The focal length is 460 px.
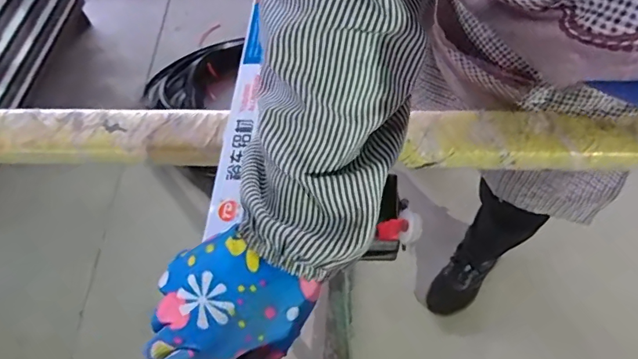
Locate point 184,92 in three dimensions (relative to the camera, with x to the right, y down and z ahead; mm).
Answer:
(-480, -317, 1660)

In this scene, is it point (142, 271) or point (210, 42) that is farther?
point (210, 42)

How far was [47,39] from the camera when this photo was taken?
1616mm

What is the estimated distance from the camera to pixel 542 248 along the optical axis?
139.4cm

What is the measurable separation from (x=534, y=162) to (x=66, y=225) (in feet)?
2.685

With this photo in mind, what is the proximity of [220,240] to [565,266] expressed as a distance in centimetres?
132.1

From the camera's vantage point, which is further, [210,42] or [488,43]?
[210,42]

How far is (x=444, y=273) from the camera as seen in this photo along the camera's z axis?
1.230 meters

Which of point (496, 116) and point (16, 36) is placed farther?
point (16, 36)

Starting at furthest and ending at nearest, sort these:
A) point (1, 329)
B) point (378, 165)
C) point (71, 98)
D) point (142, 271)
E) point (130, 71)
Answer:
point (130, 71) → point (71, 98) → point (1, 329) → point (142, 271) → point (378, 165)

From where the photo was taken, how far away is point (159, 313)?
322 mm

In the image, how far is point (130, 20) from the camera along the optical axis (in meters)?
1.991

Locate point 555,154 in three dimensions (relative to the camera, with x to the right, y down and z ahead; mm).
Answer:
(235, -25, 453)

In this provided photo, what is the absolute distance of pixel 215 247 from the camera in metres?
0.331

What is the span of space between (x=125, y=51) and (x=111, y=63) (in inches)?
3.44

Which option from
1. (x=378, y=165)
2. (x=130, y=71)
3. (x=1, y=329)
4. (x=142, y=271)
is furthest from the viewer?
(x=130, y=71)

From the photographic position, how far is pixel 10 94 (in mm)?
1468

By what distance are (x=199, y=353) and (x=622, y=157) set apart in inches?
16.49

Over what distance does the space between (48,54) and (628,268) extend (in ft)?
6.495

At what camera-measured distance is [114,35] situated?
1939 millimetres

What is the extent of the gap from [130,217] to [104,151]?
1.496 ft

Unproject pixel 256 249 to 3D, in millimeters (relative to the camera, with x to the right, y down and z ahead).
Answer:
(-42, 46, 319)

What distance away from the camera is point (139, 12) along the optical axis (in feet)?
6.604
